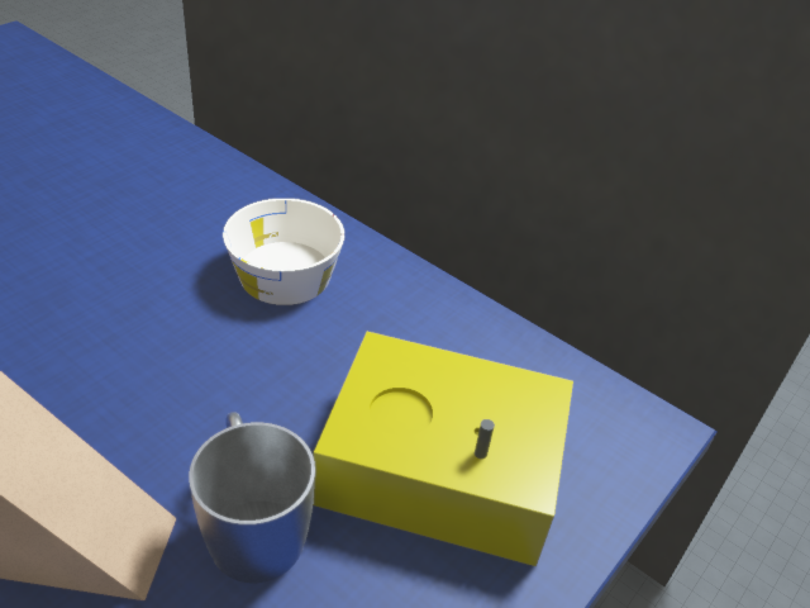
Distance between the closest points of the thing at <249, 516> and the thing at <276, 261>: 0.178 m
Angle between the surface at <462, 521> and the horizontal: 90 deg
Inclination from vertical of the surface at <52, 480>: 36 deg
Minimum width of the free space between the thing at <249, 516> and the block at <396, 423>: 0.009 m
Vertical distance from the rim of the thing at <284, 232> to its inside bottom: 0.046 m
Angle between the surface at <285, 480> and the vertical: 6 deg
